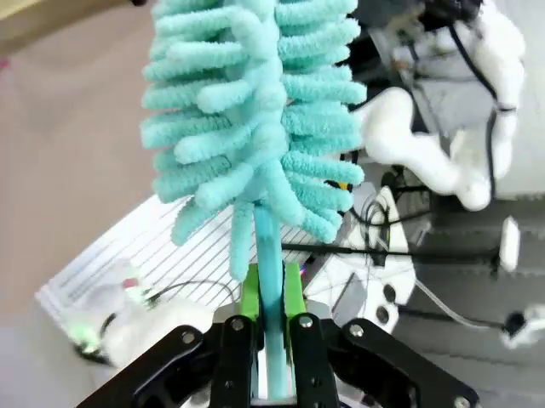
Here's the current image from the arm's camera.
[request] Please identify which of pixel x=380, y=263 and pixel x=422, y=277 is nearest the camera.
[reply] pixel x=380, y=263
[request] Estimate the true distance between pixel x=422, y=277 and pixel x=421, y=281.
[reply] 0.2 ft
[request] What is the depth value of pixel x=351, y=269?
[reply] 3.5 ft
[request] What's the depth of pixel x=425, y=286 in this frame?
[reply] 9.4 ft
